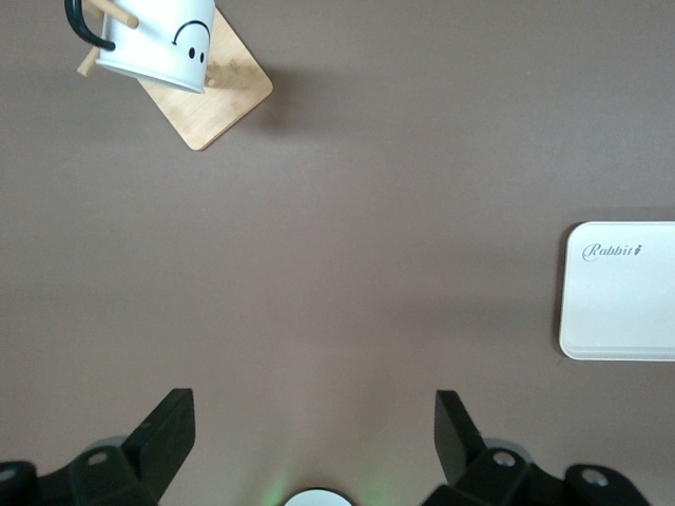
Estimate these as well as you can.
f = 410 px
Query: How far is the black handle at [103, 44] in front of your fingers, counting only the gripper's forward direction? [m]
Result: 0.177 m.
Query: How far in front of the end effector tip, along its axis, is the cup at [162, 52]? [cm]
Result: 18.9 cm.
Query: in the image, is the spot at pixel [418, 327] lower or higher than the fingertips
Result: Higher.
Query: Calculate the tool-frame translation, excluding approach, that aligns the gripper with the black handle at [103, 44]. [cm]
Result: 17.8 cm to the left, then 21.7 cm up.
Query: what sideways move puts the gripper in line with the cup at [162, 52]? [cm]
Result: 13.6 cm to the left.
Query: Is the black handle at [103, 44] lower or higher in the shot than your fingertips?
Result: Higher.
